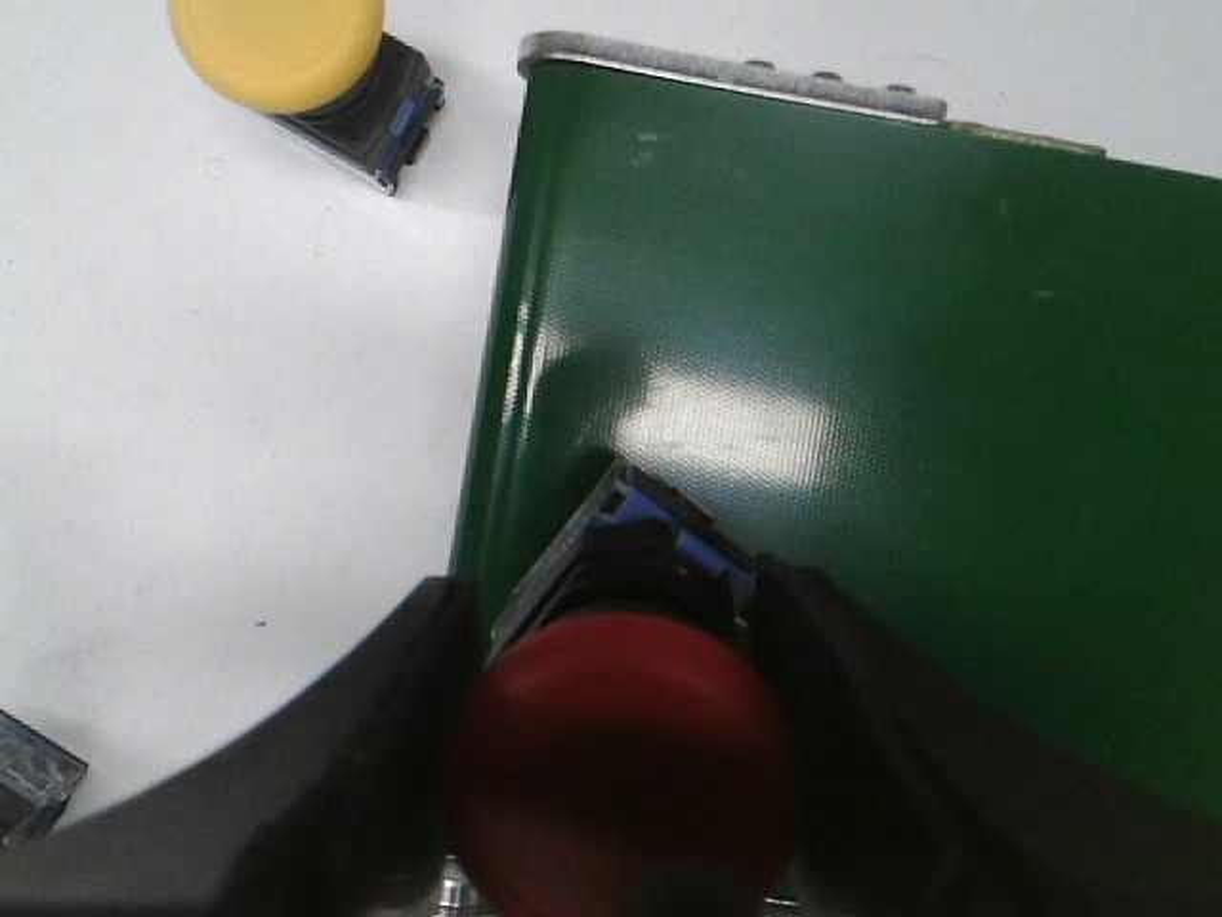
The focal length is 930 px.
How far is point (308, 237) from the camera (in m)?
0.244
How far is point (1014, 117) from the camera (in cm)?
25.0
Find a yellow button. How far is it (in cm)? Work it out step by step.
Location: (277, 56)
Edge pixels: (186, 56), (373, 56)
Size in the image = 373 - 186 = 187 px
Real size ≈ 3.3 cm
Distance from the camera = focal length · real size / size in the image = 930 · 3.3 / 187 = 16.4 cm
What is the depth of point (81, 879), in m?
0.060
